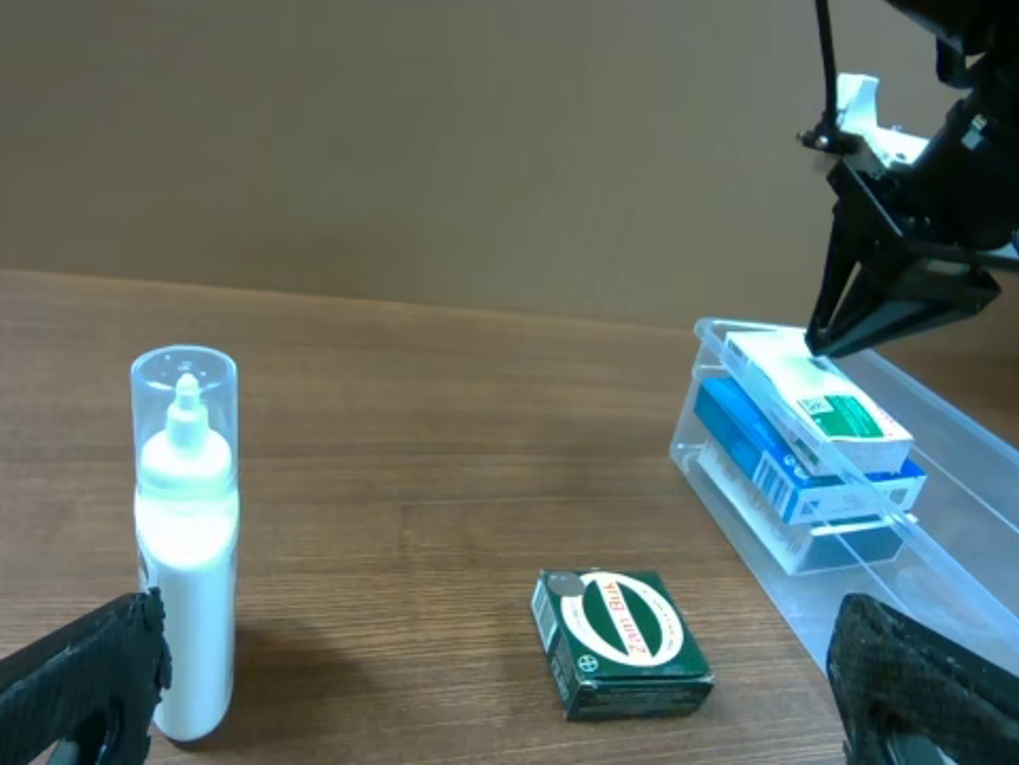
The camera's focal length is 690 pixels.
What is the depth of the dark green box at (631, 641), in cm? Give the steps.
Physical size: about 6.6 cm
Edge pixels: (544, 647), (692, 638)
Size in pixels = sqrt((692 - 544)^2 + (647 - 638)^2) = 148 px
Depth = focal length * physical size / size in pixels = 690 * 6.6 / 148 = 30.8 cm
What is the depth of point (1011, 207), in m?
0.295
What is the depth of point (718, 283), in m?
0.690
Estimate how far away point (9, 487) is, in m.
0.338
